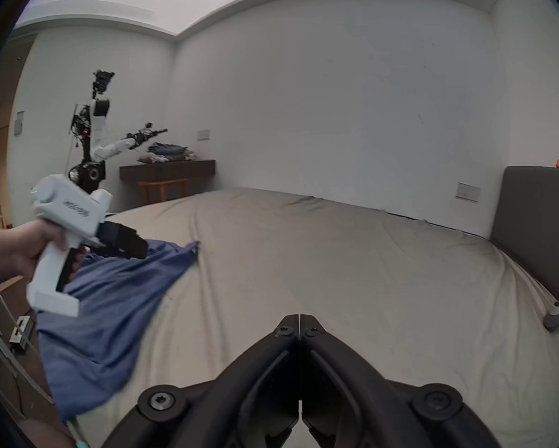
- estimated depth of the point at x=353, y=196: 125.8 cm.
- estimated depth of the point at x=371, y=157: 113.9 cm.
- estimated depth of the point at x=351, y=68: 102.5 cm.
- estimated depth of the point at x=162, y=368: 20.5 cm.
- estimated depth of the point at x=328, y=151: 126.5 cm.
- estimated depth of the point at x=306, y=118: 127.2 cm.
